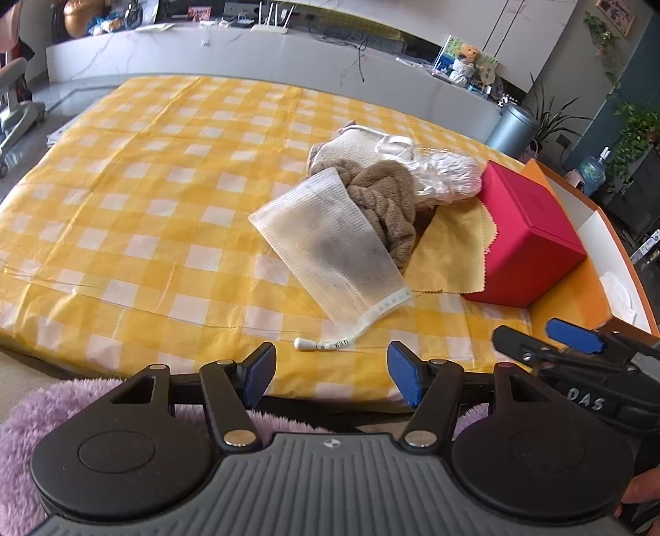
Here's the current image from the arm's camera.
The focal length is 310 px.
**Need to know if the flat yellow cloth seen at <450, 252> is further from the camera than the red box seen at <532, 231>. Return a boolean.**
true

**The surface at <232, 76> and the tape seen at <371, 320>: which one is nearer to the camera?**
tape seen at <371, 320>

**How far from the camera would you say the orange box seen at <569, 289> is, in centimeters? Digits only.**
27.7

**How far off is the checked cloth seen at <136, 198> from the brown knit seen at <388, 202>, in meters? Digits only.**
0.266

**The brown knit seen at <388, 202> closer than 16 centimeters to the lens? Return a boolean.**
false

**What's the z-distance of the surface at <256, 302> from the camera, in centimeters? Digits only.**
25.4

